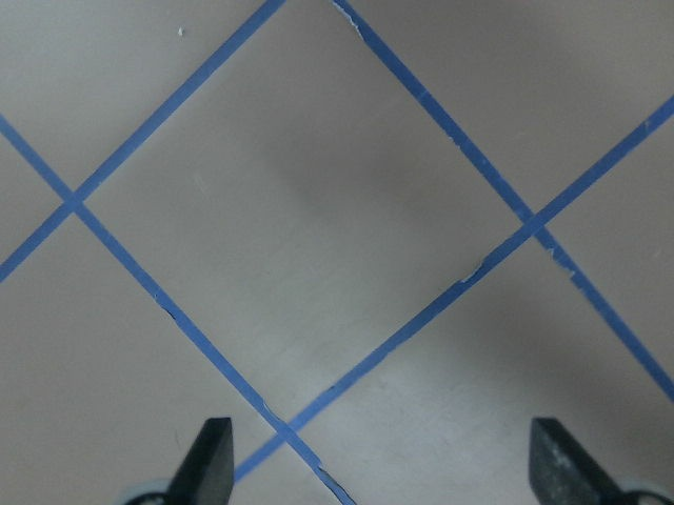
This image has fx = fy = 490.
Camera distance of point (463, 231)?
(a) 0.36 m
(b) 0.22 m
Answer: a
Tell me if point (103, 199) is nearer to the camera than 0.58 m.
(a) Yes
(b) No
Answer: a
From this vantage point, how far off is point (153, 45)?
(a) 0.04 m
(b) 0.35 m
(c) 0.09 m
(d) 0.18 m
Answer: b
Depth reading at point (207, 255)?
(a) 0.08 m
(b) 0.37 m
(c) 0.77 m
(d) 0.17 m
Answer: b
Find the distance between point (37, 194) and the camera.
(a) 0.68 m
(b) 0.37 m
Answer: b
what is distance of point (289, 450) to the camera
(a) 0.11 m
(b) 0.20 m
(c) 0.38 m
Answer: c
How far off is point (37, 194) from point (463, 231)?
(a) 0.16 m
(b) 0.32 m
(c) 0.11 m
(d) 0.23 m
Answer: b
